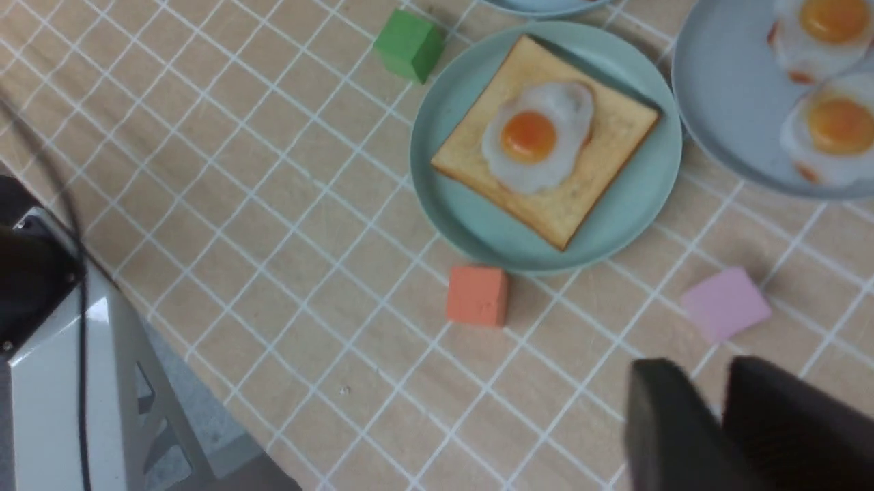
Input: Treating the picture as a map oriented with south at the top, which is further south: the orange-red cube @ 478,284 or the green cube @ 407,45?
Output: The green cube
Input: To push the pink cube @ 726,307 toward the green cube @ 407,45, which side of the pink cube @ 726,307 does my hand go on, left or right, from the camera's view?
Output: Right
Input: To move the view from the orange-red cube @ 478,284 over to the pink cube @ 726,307, should the camera pan left or right?
Output: Right
Input: If someone wrote a plus sign in front of their answer for the length of the plate @ 489,236 minus the length of the pink cube @ 726,307, did they err?
Output: No
